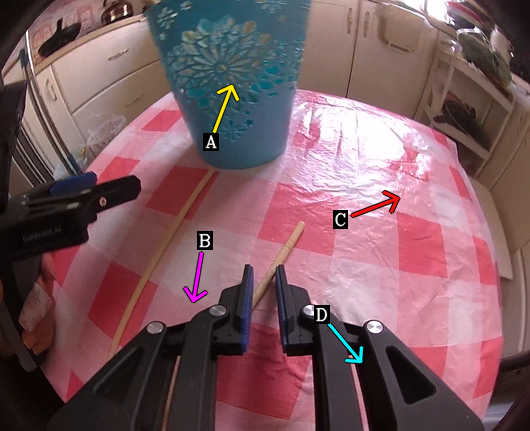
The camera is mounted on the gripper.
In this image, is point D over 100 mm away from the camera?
no
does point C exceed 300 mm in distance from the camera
no
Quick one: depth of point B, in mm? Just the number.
120
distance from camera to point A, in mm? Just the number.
112
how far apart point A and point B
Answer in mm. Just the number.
142
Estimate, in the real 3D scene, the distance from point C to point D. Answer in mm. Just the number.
154
